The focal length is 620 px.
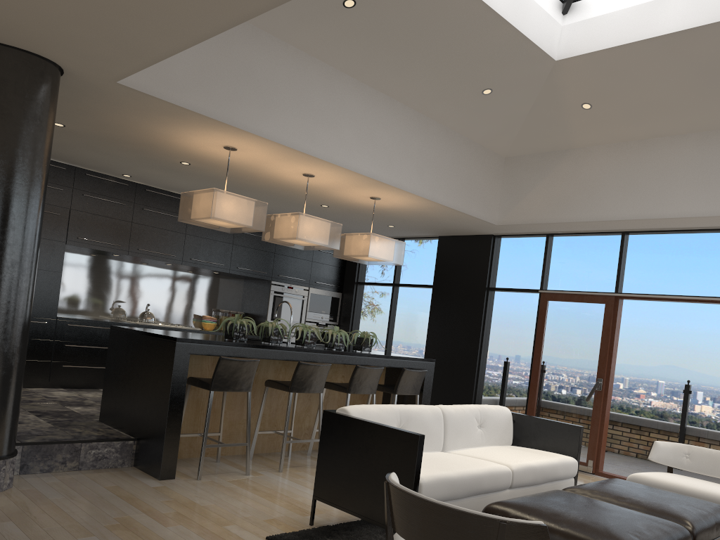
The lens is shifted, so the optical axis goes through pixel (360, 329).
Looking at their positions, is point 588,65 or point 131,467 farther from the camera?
point 588,65

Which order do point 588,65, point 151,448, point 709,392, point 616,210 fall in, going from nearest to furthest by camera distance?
point 151,448 → point 588,65 → point 616,210 → point 709,392

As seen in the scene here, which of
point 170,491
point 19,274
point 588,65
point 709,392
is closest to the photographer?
point 19,274

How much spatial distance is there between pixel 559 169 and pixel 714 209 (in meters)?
1.71

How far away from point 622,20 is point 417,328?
477cm

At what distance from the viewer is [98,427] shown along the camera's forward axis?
5151 mm

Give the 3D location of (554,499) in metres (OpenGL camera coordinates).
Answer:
(1.08, -0.94, -3.44)

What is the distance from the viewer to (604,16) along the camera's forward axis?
5.29 metres

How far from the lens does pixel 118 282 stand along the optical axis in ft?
26.6

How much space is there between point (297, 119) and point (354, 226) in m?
3.61

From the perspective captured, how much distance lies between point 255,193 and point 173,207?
4.05 feet

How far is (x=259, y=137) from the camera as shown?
502 cm

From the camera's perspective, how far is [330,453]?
12.9ft

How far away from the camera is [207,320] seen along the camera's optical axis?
8859 mm

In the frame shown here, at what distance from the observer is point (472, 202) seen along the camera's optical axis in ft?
23.2

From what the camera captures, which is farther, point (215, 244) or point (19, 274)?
point (215, 244)

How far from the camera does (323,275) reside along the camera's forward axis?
9666 mm

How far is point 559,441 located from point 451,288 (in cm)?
384

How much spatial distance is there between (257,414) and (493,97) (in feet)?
12.7

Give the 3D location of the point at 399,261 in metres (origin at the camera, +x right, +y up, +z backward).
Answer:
(0.43, 0.74, -6.70)

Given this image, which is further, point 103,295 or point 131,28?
point 103,295

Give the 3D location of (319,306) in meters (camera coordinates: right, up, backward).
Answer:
(-0.63, 0.35, -9.67)

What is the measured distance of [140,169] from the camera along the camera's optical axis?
6.76 metres
